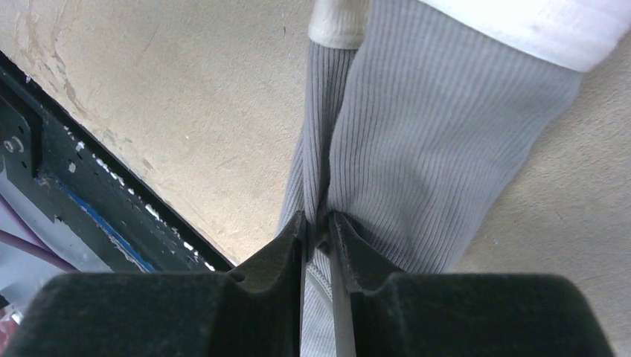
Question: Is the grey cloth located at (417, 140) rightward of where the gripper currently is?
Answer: yes

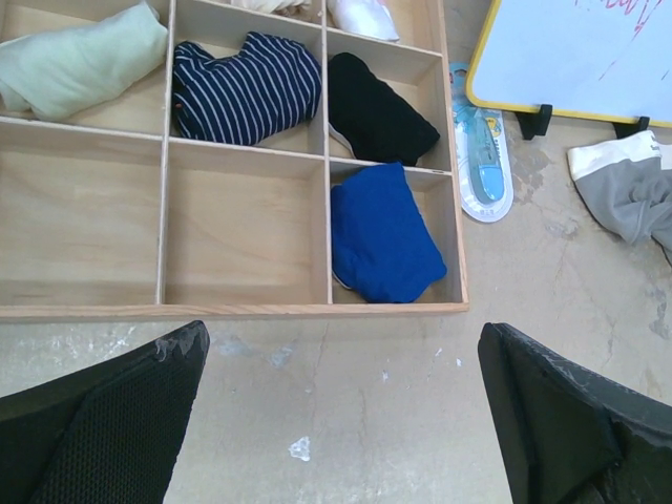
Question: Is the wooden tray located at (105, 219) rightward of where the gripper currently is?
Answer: no

